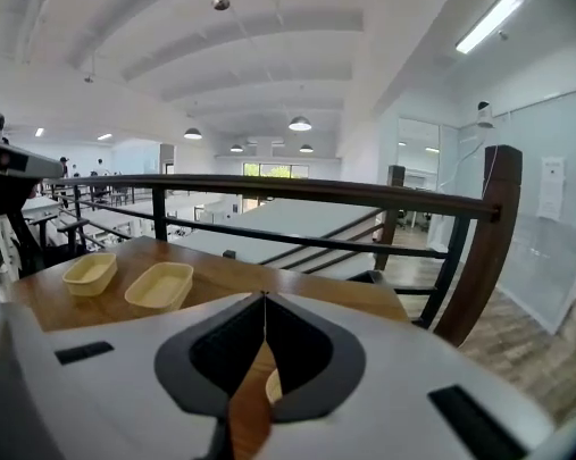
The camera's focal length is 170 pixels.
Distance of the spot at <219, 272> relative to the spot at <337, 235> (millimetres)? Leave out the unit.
1909
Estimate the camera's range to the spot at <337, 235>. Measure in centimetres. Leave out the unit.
219.0
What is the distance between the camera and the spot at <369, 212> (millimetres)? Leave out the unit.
2065
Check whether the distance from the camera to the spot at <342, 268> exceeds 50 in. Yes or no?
Yes.
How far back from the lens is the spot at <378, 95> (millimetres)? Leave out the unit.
1796
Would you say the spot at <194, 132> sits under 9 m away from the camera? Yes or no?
Yes.
